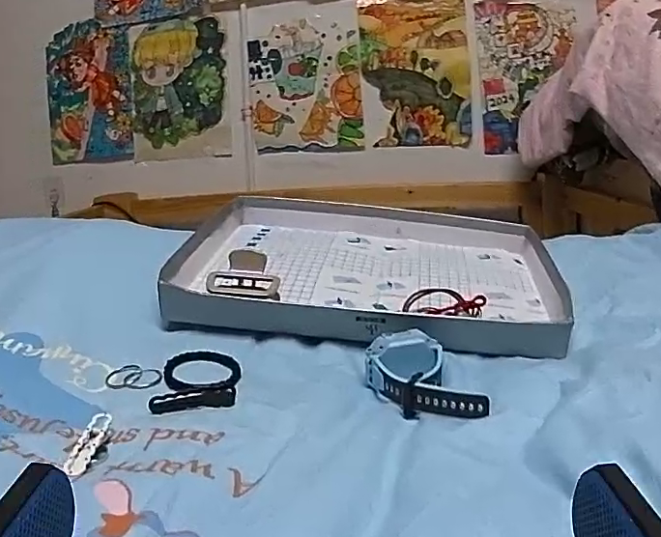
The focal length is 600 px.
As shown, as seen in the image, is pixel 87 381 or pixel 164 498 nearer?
pixel 164 498

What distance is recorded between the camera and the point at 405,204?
1367 millimetres

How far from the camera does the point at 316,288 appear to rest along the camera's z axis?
562 millimetres

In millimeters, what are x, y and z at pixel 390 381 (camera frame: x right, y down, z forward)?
(40, 75, 388)

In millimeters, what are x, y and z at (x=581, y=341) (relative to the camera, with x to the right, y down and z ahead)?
(202, 57, 448)

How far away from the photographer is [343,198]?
4.516 feet

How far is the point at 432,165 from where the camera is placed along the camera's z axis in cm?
139.6

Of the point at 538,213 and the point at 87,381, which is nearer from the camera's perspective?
the point at 87,381

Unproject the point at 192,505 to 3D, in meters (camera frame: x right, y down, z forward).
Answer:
(-0.065, 0.111, 0.259)

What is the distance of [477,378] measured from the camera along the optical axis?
0.409 meters

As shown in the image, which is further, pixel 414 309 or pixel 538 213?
pixel 538 213

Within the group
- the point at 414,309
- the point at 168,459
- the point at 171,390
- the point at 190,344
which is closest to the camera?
the point at 168,459

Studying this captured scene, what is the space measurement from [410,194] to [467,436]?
108.1 cm

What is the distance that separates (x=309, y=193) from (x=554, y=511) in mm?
1217

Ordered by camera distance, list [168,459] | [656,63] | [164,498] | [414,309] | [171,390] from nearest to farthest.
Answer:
[164,498] → [168,459] → [171,390] → [414,309] → [656,63]

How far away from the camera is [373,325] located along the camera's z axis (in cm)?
46.7

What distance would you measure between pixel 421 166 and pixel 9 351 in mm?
1125

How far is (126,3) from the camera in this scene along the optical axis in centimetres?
136.1

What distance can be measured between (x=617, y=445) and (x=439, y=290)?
1.003ft

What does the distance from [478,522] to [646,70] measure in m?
0.685

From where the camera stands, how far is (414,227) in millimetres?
692

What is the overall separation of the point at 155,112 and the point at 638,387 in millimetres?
1347

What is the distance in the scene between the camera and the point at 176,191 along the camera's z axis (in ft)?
4.782
